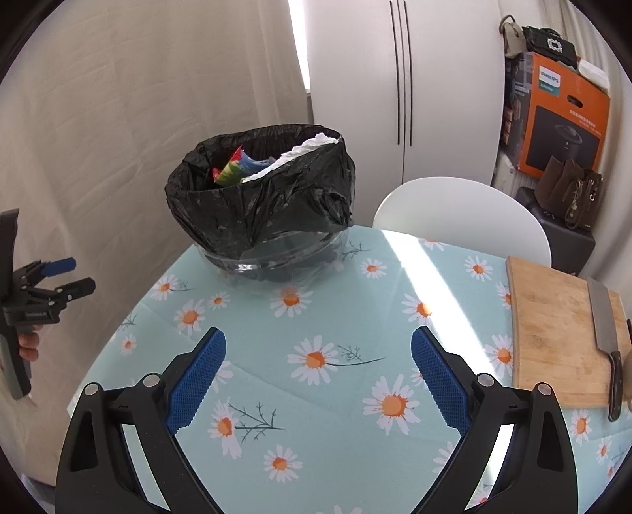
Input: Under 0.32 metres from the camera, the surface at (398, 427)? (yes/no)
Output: yes
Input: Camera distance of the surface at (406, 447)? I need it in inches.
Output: Looks like 7.1 inches.
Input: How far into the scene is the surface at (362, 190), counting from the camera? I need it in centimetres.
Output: The depth is 139.3 centimetres.
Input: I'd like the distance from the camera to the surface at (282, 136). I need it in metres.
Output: Approximately 0.373 metres.
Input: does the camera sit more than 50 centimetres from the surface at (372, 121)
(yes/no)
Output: yes
